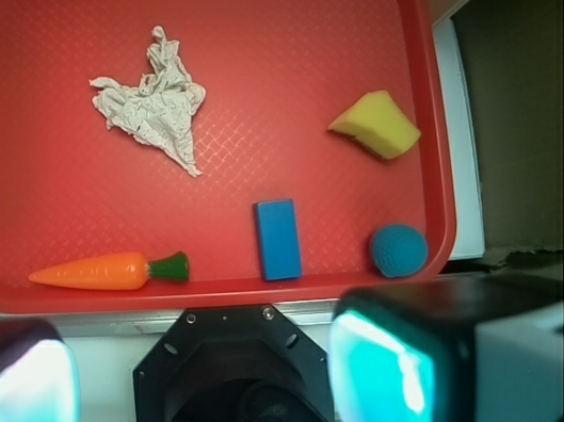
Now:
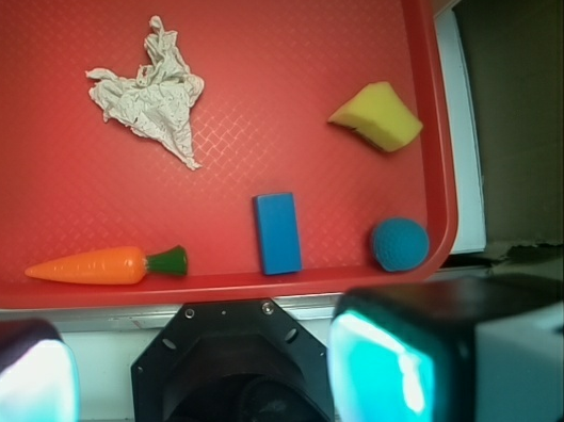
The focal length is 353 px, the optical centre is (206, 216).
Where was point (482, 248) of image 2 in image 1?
[481, 254]
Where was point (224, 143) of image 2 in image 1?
[225, 150]
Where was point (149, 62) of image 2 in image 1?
[152, 71]
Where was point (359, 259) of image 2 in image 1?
[359, 265]
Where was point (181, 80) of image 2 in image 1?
[183, 89]
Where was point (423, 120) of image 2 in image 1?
[421, 128]
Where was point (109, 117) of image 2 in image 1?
[112, 125]
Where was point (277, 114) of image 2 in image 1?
[278, 122]
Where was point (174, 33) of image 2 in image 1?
[176, 43]
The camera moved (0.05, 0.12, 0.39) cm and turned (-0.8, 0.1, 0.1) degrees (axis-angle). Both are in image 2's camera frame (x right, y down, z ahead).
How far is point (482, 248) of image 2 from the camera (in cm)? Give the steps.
Match in image 1: (481, 254)
Lens distortion: too large to triangulate
Estimated depth ≈ 29.9 cm
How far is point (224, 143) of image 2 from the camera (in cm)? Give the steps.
Match in image 1: (225, 150)
Lens distortion: small
Without the rotation = (225, 150) rotated by (0.8, -0.1, -0.1) degrees = (224, 145)
Parallax in y = 145 - 143 = 2 px, too small to triangulate
Estimated depth ≈ 28.6 cm
